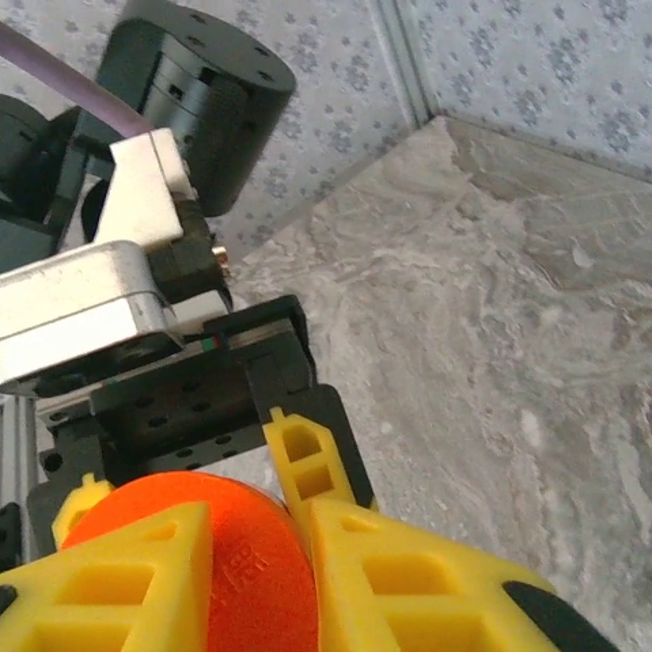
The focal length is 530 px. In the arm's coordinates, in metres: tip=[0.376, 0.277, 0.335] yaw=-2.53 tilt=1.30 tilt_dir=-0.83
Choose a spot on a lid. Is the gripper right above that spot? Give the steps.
Lid: at (245, 565)
Where the gripper would land: (259, 527)
Offset right in the image ≈ -0.003 m
Offset up in the image ≈ -0.005 m
Image right, in the arm's axes = (cos(yaw), sin(yaw)) = (cos(-2.53), sin(-2.53)) = (-0.819, -0.574)
Image up, in the arm's axes = (-sin(yaw), cos(yaw)) = (0.574, -0.819)
Move = offset right * image right + offset up * image up = -0.003 * (-0.819, -0.574) + (-0.005) * (0.574, -0.819) = (0.000, 0.006) m
Goal = tip + move = (0.376, 0.277) + (0.000, 0.006) = (0.376, 0.283) m
Length of the move = sqrt(0.000^2 + 0.006^2) = 0.006 m
Lined up (within 0.02 m)? 0.006 < 0.02, so yes
